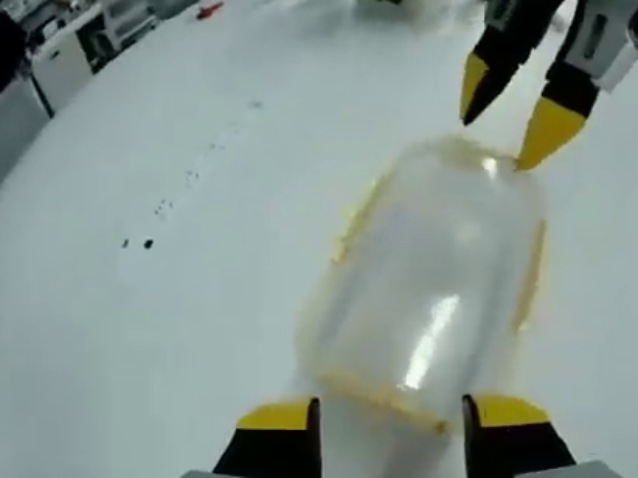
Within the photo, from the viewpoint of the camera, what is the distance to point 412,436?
0.18m

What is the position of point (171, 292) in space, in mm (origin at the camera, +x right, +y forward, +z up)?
(-129, 261, -44)

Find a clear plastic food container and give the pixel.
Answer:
[424,281]

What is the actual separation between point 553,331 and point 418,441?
130 mm

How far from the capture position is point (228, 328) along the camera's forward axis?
0.781 ft

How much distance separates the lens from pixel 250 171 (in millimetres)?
316

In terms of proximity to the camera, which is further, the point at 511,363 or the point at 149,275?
the point at 149,275

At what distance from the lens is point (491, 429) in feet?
0.24

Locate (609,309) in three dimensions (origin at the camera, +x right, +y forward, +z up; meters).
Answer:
(0.235, 0.189, -0.060)

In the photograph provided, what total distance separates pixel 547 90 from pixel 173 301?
300mm

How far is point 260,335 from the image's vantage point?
0.23 metres

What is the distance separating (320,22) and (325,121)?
304 millimetres

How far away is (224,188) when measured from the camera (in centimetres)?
31.0

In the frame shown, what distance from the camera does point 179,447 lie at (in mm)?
195

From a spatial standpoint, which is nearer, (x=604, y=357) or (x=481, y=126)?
(x=604, y=357)

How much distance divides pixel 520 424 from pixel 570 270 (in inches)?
8.29

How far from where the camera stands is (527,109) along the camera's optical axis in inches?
12.68

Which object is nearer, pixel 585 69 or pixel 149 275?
pixel 585 69
